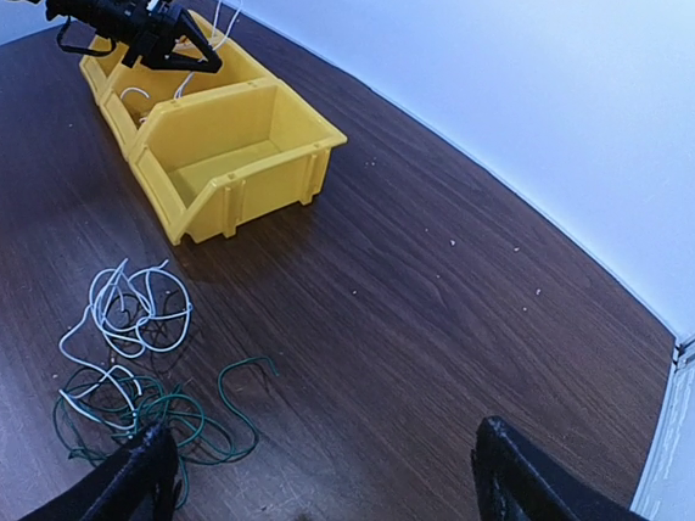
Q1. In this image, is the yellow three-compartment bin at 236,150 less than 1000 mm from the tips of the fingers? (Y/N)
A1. Y

